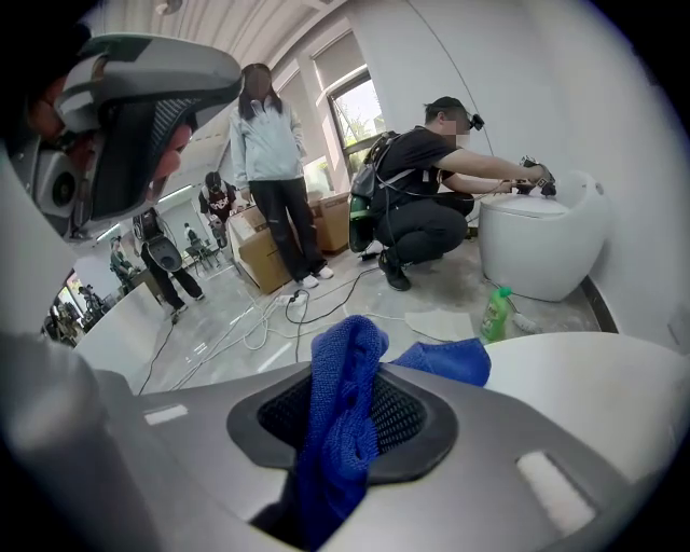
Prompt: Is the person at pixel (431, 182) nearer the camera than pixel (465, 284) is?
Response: yes

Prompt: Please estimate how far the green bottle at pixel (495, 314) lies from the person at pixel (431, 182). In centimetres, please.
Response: 66.3 centimetres

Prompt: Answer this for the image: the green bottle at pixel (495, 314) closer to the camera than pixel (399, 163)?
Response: yes

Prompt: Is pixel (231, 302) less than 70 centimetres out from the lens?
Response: no

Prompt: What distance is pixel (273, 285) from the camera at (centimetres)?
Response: 129.1 centimetres

